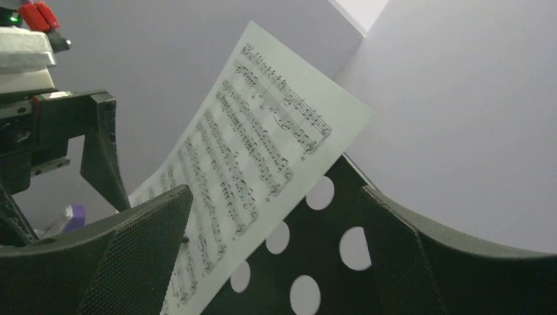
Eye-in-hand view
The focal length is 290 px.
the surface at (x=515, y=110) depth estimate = 48 cm.
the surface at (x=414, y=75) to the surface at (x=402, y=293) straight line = 67 cm.
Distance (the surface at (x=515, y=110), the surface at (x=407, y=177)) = 22 cm.
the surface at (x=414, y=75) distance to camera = 66 cm.
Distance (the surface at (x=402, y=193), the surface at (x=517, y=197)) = 19 cm.
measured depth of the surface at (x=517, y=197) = 44 cm.
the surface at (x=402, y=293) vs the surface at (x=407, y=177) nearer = The surface at (x=402, y=293).
